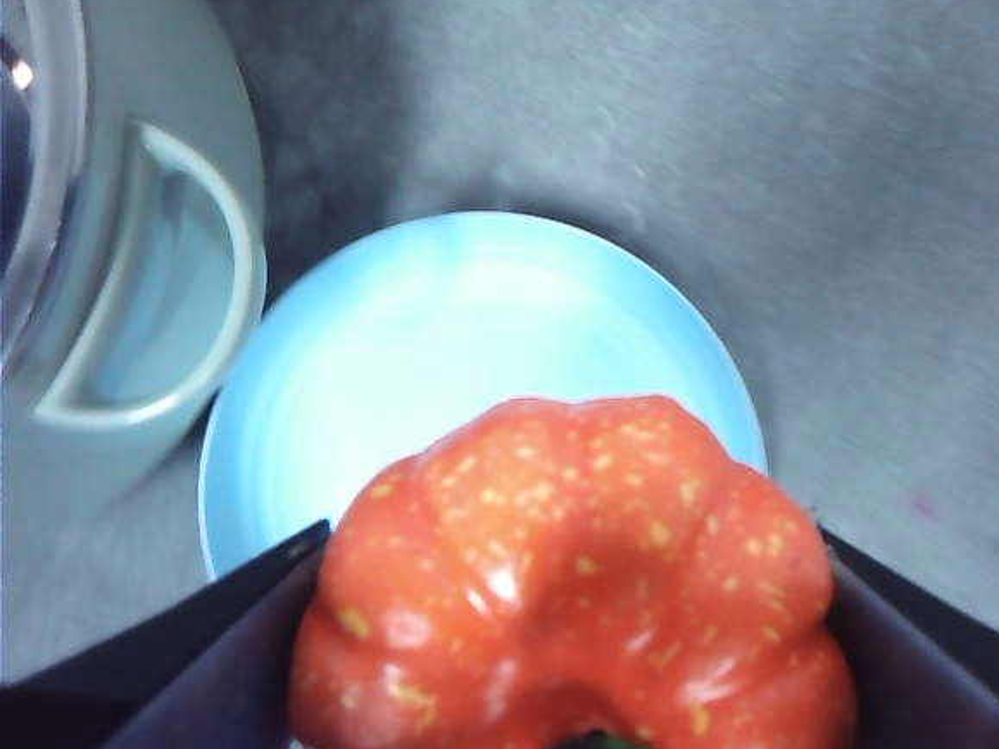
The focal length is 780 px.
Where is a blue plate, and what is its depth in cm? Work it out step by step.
Location: (442, 316)
Edge pixels: (210, 418), (707, 322)
Span in pixels = √((707 - 210)² + (418 - 322)²) = 506 px
Actual span ≈ 18.0 cm
Depth = focal length · actual span / span in pixels = 780 · 18.0 / 506 = 27.7 cm
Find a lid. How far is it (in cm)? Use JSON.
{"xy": [43, 83], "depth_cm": 16.1}
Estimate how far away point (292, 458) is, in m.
0.296
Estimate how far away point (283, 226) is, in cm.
29.7
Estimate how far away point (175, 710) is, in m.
0.081
